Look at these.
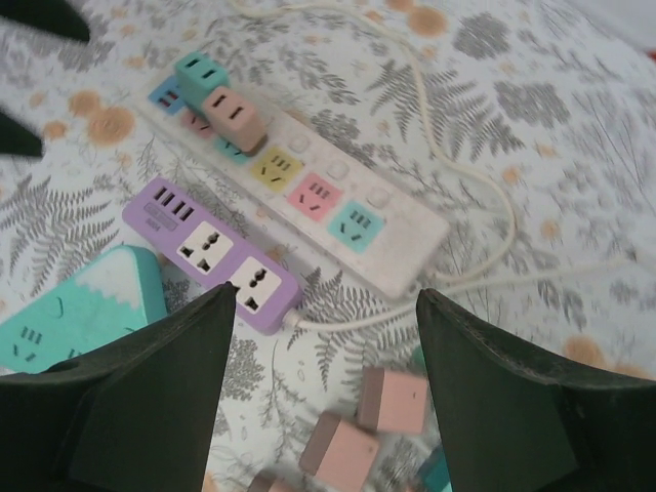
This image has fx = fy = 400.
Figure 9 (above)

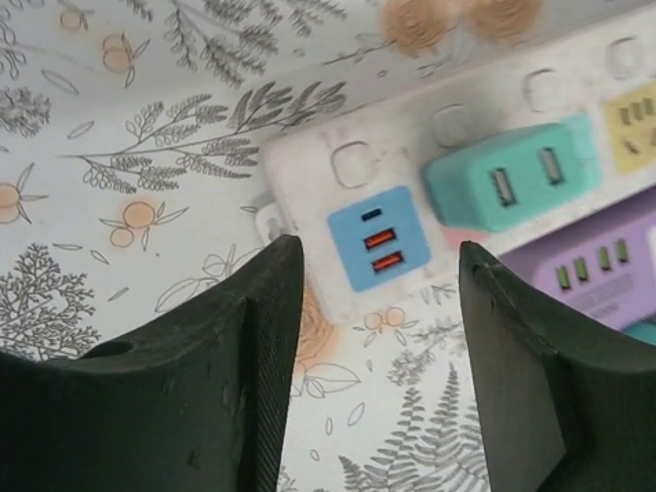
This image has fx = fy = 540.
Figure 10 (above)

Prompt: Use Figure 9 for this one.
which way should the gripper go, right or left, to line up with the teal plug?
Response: left

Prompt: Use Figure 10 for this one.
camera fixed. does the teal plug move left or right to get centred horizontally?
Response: left

